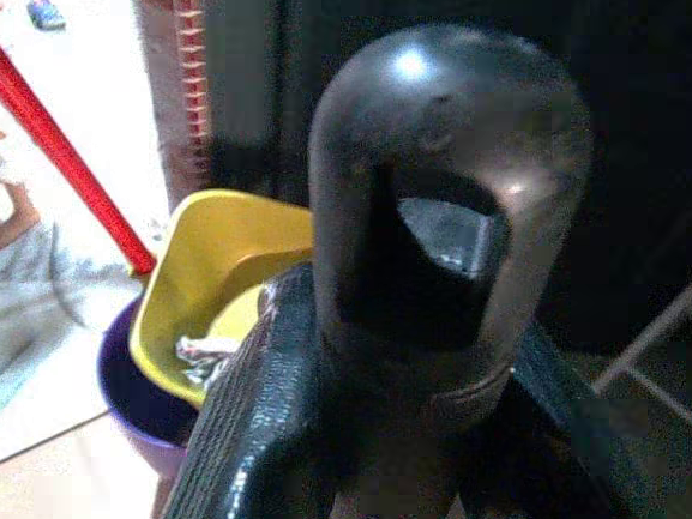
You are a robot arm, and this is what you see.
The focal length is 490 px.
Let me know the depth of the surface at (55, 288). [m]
1.069
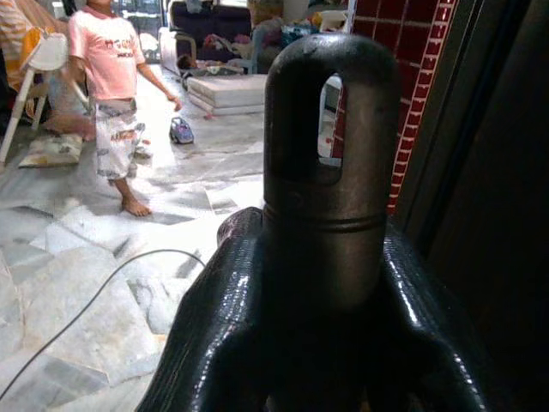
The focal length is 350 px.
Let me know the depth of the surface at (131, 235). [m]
1.415
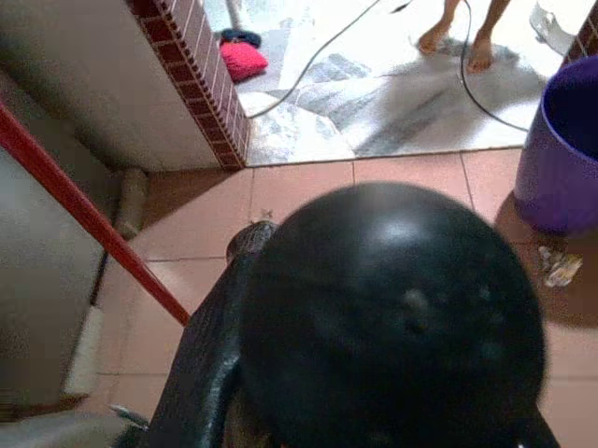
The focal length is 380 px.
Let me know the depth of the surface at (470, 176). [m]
0.969
